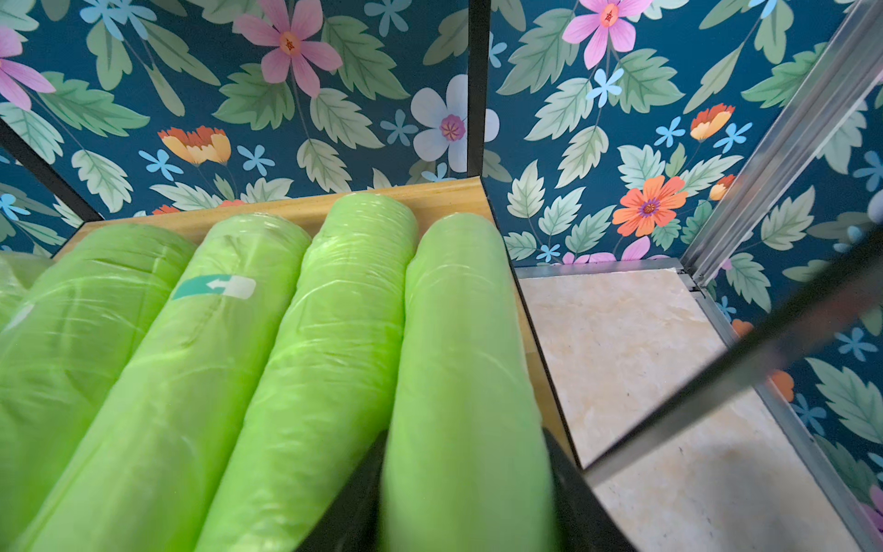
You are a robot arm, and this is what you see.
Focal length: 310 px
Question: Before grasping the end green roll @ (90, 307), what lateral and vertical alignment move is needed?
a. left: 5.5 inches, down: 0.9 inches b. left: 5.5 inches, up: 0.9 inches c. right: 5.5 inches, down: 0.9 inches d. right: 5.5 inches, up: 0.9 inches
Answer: b. left: 5.5 inches, up: 0.9 inches

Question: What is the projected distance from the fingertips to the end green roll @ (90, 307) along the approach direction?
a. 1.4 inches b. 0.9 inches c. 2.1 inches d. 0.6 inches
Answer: a. 1.4 inches

